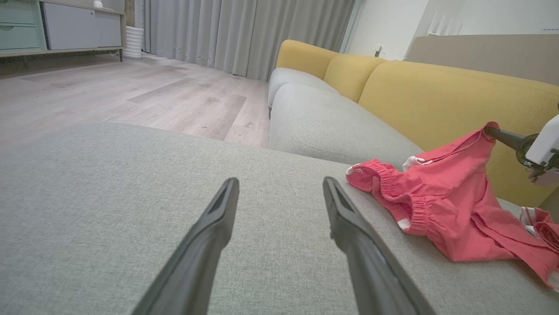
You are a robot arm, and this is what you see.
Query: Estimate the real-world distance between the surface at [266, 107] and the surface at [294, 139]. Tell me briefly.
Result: Somewhere around 59.8 inches.
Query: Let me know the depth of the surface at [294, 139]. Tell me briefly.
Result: 25.2 inches.
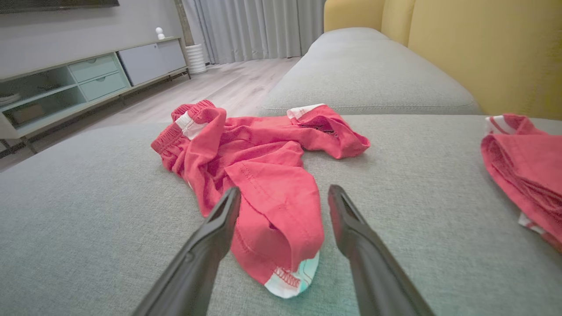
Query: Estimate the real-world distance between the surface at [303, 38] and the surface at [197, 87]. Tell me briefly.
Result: Somewhere around 70.7 inches.
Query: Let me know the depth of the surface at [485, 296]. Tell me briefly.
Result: 4.9 inches.
